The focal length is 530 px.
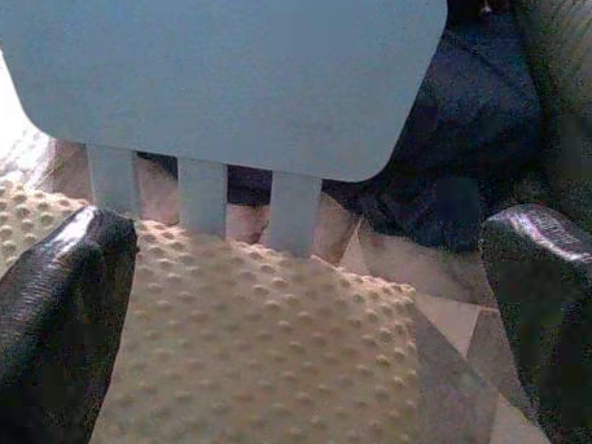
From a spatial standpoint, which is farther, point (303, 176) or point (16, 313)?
point (303, 176)

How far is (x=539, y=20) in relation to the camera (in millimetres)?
964

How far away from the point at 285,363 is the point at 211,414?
0.066 meters

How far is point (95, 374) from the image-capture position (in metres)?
0.083

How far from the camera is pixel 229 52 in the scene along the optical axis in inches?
15.81

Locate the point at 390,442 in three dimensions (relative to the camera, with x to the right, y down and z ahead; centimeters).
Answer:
(6.7, 15.6, 38.7)

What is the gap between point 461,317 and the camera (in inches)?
35.46

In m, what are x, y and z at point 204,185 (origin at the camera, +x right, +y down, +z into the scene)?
(-0.087, -0.034, 0.492)

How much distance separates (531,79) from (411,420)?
0.773 m

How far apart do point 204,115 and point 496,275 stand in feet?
1.222

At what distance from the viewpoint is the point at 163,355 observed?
396 millimetres

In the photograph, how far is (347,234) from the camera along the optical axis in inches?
39.05

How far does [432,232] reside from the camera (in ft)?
3.239

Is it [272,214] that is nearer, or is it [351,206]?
[272,214]

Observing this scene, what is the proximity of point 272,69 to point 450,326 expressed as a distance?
62.6cm

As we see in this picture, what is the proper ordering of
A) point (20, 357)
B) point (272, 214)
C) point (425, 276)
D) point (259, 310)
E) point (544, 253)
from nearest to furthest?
point (20, 357) → point (544, 253) → point (259, 310) → point (272, 214) → point (425, 276)

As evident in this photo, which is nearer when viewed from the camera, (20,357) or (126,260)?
(20,357)

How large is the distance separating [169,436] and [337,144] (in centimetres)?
25.7

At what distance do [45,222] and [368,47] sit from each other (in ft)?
1.041

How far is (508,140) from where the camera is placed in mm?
948

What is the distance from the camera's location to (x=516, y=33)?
104.6cm

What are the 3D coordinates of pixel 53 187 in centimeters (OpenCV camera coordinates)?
(-47.8, -6.9, 101.6)

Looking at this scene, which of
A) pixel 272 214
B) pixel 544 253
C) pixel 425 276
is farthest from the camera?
pixel 425 276
